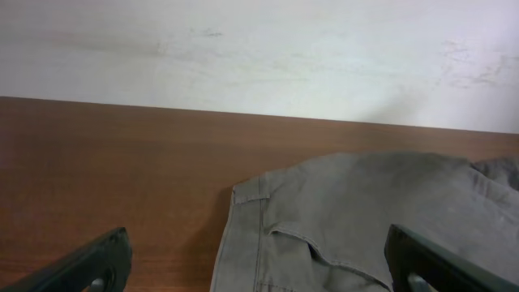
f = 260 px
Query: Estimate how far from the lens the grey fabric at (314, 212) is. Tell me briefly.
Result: 36.4cm.
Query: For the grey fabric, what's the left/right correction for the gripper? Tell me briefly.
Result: Best guess: 7.5cm to the right.
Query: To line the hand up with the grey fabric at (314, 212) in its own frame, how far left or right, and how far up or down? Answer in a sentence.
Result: It's 7.5cm to the right and 16.9cm down.
